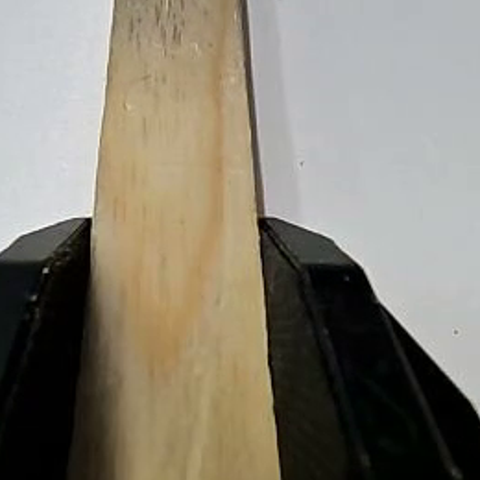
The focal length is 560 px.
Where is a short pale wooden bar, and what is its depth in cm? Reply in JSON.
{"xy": [178, 128], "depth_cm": 10.5}
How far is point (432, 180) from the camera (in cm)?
11.1
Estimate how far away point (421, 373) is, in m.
0.062
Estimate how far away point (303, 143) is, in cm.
11.9
